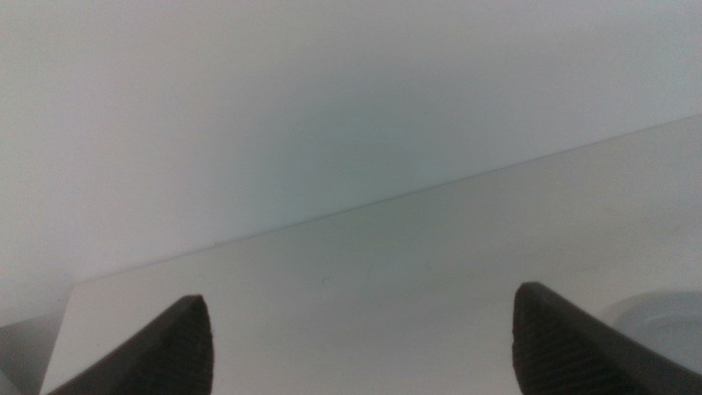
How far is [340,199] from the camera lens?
656mm

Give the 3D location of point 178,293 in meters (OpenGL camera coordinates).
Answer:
(-0.195, -0.103, -0.546)

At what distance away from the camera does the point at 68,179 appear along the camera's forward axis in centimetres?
55.4

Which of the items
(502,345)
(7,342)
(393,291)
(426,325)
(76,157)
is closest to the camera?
(502,345)

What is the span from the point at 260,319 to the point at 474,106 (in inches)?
14.65

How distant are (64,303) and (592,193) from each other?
2.167 ft

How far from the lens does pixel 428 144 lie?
2.127 feet

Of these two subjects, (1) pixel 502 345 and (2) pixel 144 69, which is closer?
(1) pixel 502 345

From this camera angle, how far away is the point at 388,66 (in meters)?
0.583

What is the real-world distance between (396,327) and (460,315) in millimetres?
61

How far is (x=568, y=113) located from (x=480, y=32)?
18.9cm

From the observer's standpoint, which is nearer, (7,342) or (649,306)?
(649,306)

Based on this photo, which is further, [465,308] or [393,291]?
[393,291]

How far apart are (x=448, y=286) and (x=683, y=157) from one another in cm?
36.8

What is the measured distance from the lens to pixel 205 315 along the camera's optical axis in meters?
0.115

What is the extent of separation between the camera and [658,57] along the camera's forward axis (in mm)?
678

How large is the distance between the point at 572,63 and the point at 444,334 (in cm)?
40.8

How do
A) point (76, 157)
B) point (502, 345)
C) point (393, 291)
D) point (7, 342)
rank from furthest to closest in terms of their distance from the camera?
point (7, 342) > point (76, 157) > point (393, 291) > point (502, 345)

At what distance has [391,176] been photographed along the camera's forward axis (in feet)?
2.163

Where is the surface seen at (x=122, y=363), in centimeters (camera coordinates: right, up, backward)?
(-4.0, -2.8, -8.5)

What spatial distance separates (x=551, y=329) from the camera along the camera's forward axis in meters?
0.099

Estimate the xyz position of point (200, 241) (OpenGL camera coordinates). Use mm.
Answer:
(-198, -53, -632)

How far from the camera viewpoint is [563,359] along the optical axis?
3.73 inches
